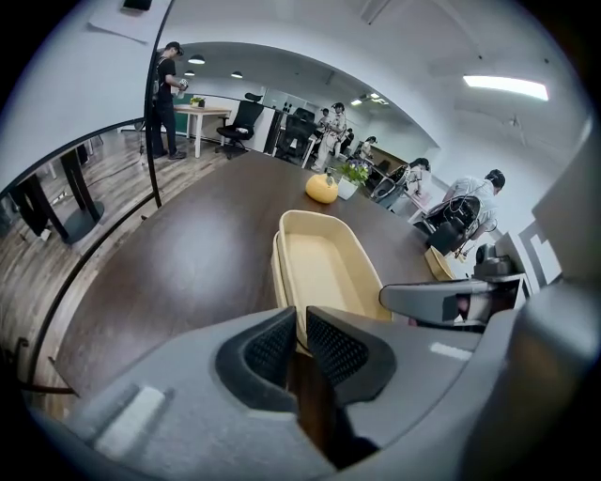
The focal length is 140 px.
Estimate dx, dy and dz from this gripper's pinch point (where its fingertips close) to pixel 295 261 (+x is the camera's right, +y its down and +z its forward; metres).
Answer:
(-0.012, -0.026, 0.060)

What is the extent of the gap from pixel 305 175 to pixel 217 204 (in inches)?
15.17

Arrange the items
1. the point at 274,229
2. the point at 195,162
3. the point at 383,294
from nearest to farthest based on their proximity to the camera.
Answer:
the point at 383,294 → the point at 274,229 → the point at 195,162

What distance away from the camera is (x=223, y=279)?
0.528 feet

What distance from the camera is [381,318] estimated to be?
139 mm

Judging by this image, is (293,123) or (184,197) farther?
(293,123)

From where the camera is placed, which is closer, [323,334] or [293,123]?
[323,334]

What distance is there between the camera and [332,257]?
0.192 metres

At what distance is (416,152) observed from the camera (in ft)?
8.931

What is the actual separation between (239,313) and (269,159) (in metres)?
0.567

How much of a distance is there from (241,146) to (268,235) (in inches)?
111.98

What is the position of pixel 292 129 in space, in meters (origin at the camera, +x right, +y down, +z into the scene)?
(-0.101, -1.755, 1.924)

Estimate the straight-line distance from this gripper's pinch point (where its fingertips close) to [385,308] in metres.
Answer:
0.096

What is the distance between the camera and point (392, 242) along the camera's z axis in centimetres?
42.1

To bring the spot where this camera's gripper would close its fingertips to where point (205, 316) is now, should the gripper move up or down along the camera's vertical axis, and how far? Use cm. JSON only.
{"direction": "down", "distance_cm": 3.0}

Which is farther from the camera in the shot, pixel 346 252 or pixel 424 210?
pixel 424 210

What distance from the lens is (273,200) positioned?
1.059ft

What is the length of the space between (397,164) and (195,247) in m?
4.890

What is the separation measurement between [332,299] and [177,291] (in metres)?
0.182

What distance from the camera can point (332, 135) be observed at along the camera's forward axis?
2495 millimetres

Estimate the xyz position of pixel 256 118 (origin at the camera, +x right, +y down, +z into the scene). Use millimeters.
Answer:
(-702, -2012, 1892)

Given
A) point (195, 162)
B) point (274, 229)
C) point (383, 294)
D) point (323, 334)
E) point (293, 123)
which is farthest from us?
point (293, 123)

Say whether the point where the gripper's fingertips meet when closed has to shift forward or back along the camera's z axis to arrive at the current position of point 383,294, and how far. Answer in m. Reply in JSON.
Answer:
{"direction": "forward", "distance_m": 0.022}

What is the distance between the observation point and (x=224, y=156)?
2.004 metres

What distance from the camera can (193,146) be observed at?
193.0cm

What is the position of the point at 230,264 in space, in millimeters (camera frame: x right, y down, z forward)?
(-92, 35, 179)

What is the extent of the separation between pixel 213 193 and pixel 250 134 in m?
2.485
